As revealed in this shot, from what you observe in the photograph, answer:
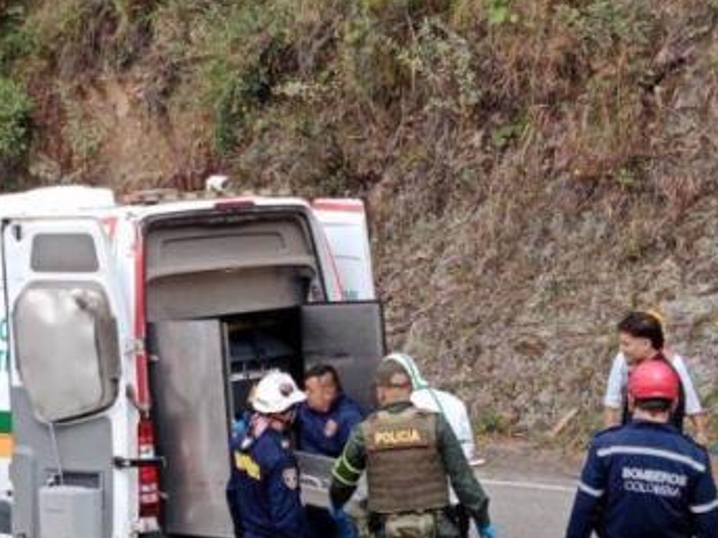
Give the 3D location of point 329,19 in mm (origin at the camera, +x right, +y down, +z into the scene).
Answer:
(-333, -2753, 16199)

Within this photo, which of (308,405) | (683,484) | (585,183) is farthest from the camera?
(585,183)

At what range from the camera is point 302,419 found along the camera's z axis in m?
7.36

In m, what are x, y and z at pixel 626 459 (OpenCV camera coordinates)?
(1.02, 0.73, 5.73)

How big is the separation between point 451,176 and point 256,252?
736 cm

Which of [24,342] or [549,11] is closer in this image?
[24,342]

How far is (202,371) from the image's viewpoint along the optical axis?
7387mm

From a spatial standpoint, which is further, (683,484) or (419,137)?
(419,137)

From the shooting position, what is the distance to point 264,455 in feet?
21.6

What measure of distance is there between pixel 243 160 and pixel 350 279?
8.72 metres

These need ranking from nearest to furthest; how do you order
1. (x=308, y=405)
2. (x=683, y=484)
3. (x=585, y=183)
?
(x=683, y=484) < (x=308, y=405) < (x=585, y=183)

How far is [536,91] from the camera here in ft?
48.1

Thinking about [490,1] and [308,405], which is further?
[490,1]

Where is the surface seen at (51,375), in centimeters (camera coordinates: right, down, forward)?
(-158, 55, 737)

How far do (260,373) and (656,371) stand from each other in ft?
9.53

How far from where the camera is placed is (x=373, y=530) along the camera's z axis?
6376 mm

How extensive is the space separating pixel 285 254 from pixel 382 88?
790 cm

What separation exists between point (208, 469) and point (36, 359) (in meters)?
1.06

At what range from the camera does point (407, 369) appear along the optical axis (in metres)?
6.59

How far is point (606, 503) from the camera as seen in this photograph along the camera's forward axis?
19.1 ft

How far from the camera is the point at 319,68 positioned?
1645 centimetres

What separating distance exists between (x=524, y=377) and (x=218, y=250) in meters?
6.42

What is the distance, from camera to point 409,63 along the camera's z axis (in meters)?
15.4
